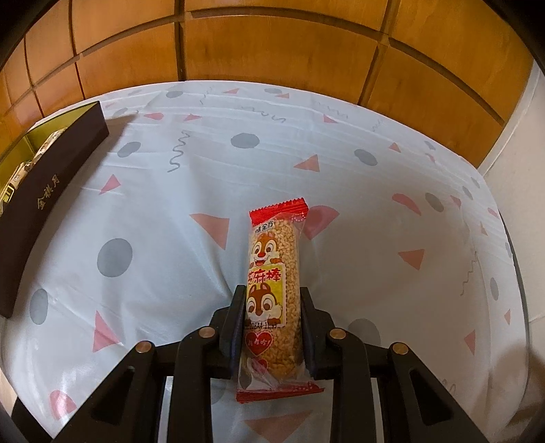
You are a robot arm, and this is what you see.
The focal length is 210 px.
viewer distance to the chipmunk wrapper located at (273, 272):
105 mm
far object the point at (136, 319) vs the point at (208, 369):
the point at (136, 319)
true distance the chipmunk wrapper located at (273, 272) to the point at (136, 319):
92 mm
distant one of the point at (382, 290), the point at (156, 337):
the point at (382, 290)
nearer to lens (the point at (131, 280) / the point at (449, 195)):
the point at (131, 280)
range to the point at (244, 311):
99 mm
